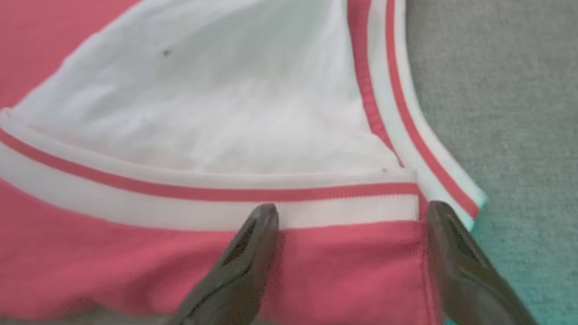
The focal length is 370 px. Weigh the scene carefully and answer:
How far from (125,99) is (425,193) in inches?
3.98

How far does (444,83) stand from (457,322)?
87 millimetres

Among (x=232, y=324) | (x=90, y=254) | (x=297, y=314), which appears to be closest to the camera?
(x=232, y=324)

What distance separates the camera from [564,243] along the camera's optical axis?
92mm

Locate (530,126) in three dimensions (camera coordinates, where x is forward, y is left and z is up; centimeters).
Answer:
(11.2, -8.0, 1.2)

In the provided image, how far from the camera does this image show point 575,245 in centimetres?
9.1

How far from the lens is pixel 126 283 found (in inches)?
4.35

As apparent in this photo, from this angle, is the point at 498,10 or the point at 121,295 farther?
the point at 498,10

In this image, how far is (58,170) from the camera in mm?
127

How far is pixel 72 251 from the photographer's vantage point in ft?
0.40

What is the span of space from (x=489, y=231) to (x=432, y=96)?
53 mm

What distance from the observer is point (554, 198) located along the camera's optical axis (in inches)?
3.89

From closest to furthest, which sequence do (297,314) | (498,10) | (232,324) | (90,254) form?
(232,324)
(297,314)
(90,254)
(498,10)

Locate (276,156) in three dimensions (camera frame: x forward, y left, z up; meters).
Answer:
(0.118, 0.004, 0.002)

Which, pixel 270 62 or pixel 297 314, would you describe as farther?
pixel 270 62

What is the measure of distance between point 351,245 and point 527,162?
63 mm

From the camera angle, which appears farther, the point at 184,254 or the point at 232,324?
the point at 184,254

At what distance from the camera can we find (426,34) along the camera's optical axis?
14.6 centimetres

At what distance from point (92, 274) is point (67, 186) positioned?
0.097 ft

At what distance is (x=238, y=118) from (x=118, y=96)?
0.04 m

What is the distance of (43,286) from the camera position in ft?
0.39

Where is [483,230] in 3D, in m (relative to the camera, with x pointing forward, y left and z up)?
(0.100, -0.057, -0.020)

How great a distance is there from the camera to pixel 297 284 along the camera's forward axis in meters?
0.10
